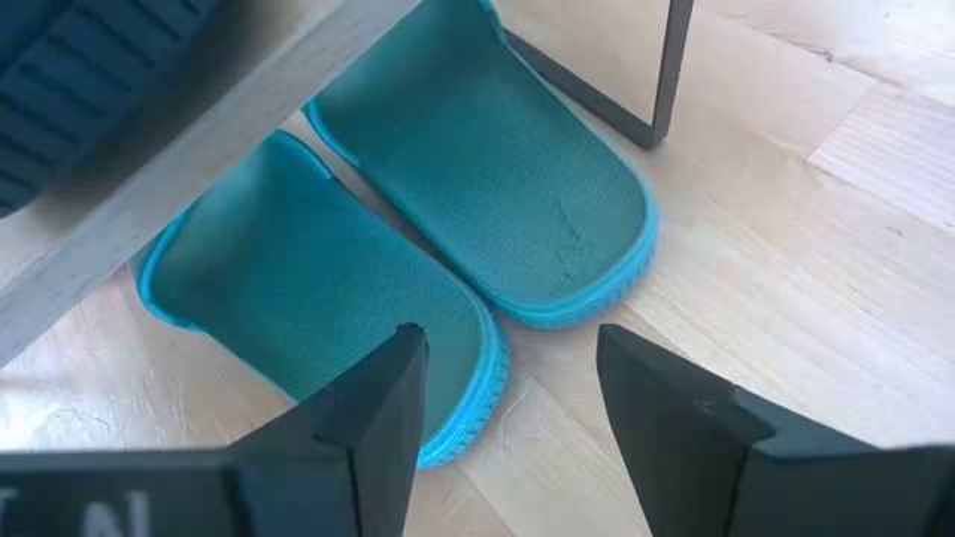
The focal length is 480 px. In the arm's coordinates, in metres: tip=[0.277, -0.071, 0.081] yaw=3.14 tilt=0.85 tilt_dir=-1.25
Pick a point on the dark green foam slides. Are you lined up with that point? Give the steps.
Dark green foam slides: pixel (508, 194)
Going straight down, the gripper lands at: (587, 410)
Gap right in the picture ≈ -0.022 m
Gap up in the picture ≈ 0.088 m
Picture right, in the arm's axes = (cos(yaw), sin(yaw)) = (cos(3.14), sin(3.14)) = (-1.000, 0.002)
Picture up, in the arm's axes = (-sin(yaw), cos(yaw)) = (-0.002, -1.000)
Move = gap right × picture right + gap up × picture up = -0.022 × (-1.000, 0.002) + 0.088 × (-0.002, -1.000) = (0.022, -0.088) m
New position = tip + move = (0.277, -0.071) + (0.022, -0.088) = (0.299, -0.159) m
Length of the move = √(0.022² + (-0.088)²) = 0.091 m
Lined up (within 0.02 m)? 0.091 ≥ 0.02, so no
